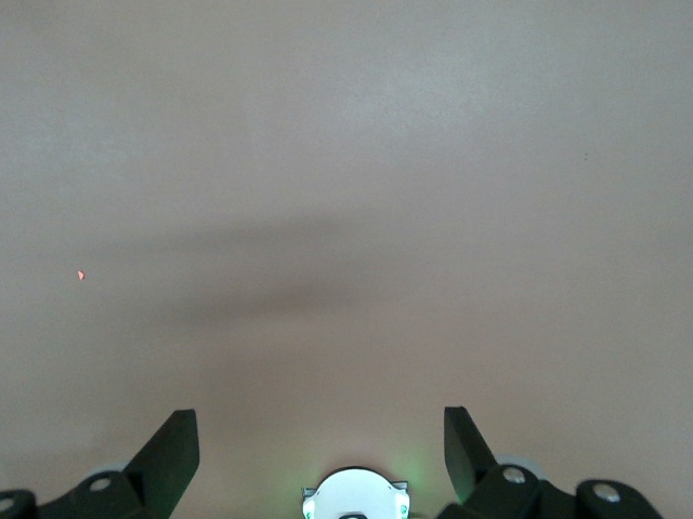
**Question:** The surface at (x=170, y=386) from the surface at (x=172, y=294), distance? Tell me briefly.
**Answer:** About 16.3 cm, straight-line.

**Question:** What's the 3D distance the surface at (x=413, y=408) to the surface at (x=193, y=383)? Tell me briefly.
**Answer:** Somewhere around 36.5 cm.

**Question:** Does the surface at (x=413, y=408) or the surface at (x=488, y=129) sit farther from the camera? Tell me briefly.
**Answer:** The surface at (x=413, y=408) is deeper.

